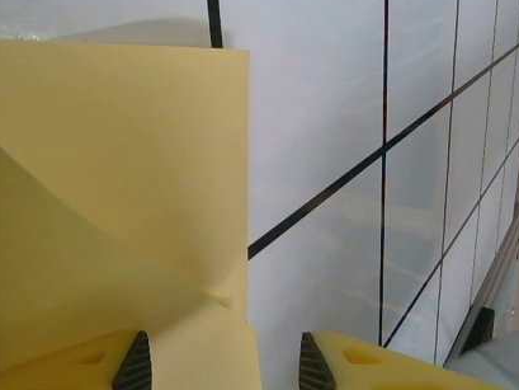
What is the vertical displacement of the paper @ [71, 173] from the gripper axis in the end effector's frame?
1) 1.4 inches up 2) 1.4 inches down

1

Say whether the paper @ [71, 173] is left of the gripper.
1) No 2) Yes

2

